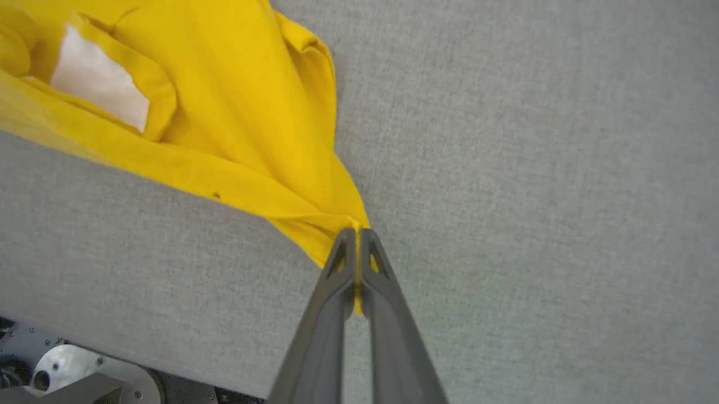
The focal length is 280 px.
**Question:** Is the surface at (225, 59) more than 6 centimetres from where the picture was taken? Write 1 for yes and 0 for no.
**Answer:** 1

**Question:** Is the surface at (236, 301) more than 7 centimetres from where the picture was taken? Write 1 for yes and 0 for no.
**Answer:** 1

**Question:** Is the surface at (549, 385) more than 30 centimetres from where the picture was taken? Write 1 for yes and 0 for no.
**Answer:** 0

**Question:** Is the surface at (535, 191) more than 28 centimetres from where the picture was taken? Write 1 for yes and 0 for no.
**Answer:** 0

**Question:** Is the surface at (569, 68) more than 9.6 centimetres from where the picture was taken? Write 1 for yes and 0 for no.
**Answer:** 1

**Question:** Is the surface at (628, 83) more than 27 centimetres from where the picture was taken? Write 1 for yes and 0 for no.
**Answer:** 0

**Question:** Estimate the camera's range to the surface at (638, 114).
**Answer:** approx. 16.2 centimetres

